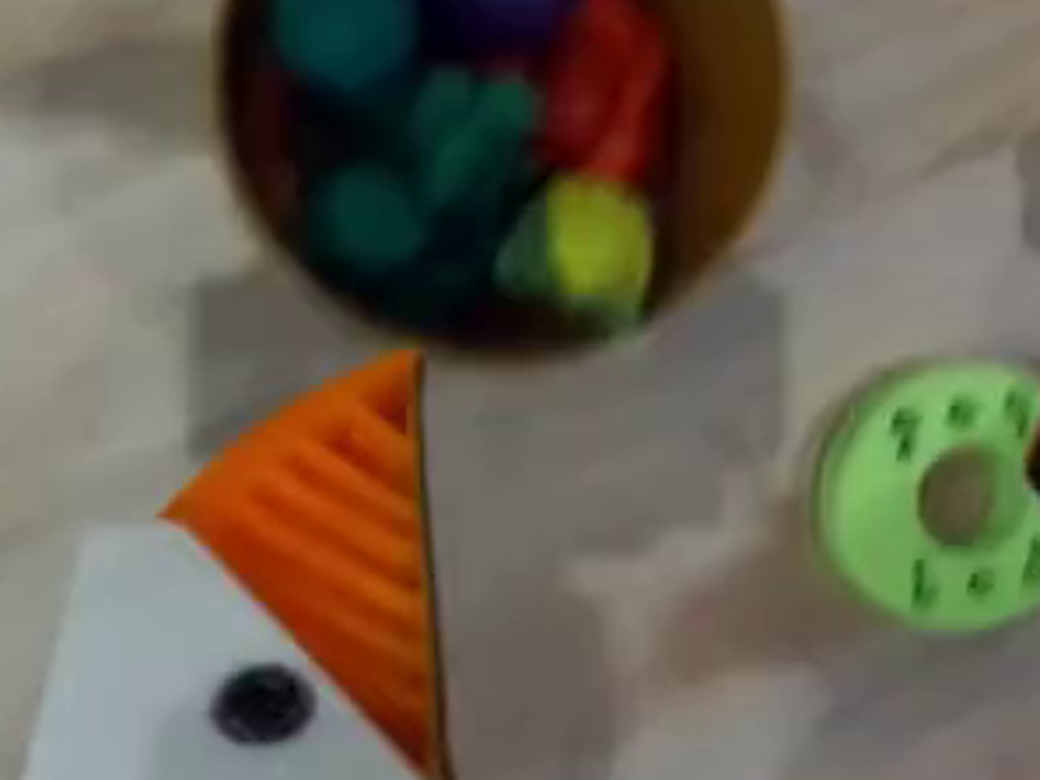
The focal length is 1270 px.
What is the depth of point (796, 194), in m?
0.425
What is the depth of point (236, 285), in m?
0.405
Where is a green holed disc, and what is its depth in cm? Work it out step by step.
Location: (936, 526)
Edge pixels: (917, 367), (954, 633)
Span in the image = sqrt((954 - 917)^2 + (633 - 367)^2) = 269 px
Actual span: about 8.9 cm
Depth = focal length * actual span / span in the image = 1270 * 8.9 / 269 = 42.0 cm
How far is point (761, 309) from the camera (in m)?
0.424
